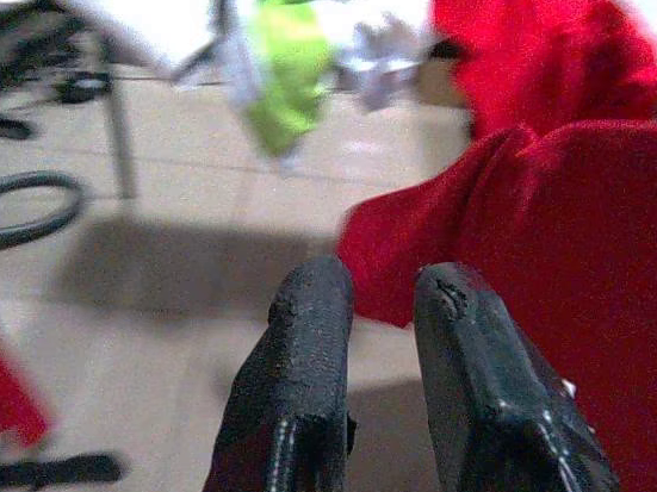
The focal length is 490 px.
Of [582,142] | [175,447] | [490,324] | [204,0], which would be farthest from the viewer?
[175,447]

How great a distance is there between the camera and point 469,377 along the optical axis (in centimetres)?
6.3

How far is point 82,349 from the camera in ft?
3.085

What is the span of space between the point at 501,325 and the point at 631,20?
14.84 inches

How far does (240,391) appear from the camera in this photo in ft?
0.221

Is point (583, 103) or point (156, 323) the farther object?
point (156, 323)

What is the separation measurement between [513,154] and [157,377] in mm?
833

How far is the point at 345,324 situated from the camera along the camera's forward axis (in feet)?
0.244

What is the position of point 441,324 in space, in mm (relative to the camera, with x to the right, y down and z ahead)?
(18, 12, 75)

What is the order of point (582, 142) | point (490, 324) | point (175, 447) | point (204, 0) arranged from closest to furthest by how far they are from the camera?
point (490, 324), point (582, 142), point (204, 0), point (175, 447)

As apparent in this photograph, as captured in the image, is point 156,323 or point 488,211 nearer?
point 488,211

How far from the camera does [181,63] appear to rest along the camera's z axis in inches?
13.36

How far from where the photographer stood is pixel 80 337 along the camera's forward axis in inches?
37.82

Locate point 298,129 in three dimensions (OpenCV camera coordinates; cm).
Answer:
(-2.3, -9.2, 37.8)

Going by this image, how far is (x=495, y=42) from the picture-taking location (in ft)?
1.172

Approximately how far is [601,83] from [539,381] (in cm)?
36.4

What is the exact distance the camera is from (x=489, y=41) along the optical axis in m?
0.357

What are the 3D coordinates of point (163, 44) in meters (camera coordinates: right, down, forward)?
(-0.114, -0.140, 0.336)

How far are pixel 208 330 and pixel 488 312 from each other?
98.8 centimetres

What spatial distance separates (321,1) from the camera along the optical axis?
347 millimetres

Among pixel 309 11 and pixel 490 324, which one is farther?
pixel 309 11

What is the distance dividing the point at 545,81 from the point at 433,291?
34.0 cm

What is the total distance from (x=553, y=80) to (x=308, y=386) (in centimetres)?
37.1
